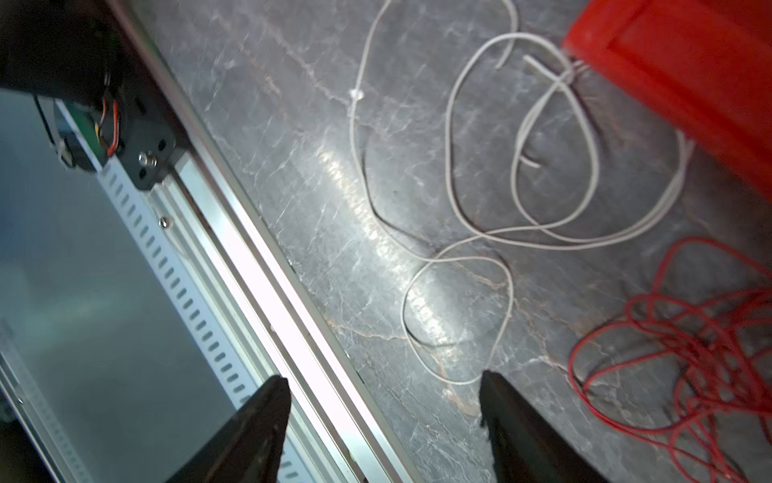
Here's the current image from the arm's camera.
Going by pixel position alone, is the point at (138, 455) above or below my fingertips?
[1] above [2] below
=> [2]
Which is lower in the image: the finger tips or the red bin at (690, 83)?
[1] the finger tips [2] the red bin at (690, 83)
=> [1]
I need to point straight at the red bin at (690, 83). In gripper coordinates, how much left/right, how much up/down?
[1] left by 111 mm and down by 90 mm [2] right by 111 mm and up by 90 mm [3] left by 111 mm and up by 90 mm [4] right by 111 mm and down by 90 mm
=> [2]
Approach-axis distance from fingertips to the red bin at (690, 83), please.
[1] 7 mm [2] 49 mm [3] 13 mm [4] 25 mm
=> [2]
